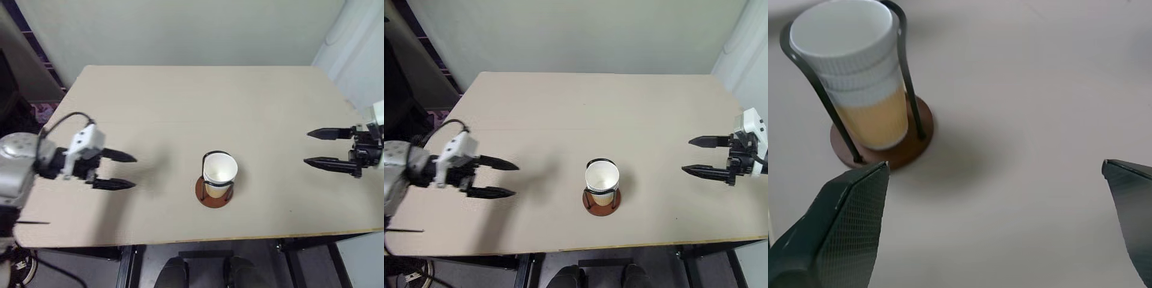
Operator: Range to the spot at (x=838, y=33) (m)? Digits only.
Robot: 0.215
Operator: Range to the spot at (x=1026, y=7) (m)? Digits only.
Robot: 0.471
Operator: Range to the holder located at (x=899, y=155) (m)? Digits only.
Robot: 0.305
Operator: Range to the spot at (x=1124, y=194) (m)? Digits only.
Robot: 0.089
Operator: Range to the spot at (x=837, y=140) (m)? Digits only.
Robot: 0.318
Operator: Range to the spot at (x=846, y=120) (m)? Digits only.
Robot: 0.266
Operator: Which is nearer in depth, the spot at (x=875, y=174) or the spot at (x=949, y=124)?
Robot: spot at (x=875, y=174)
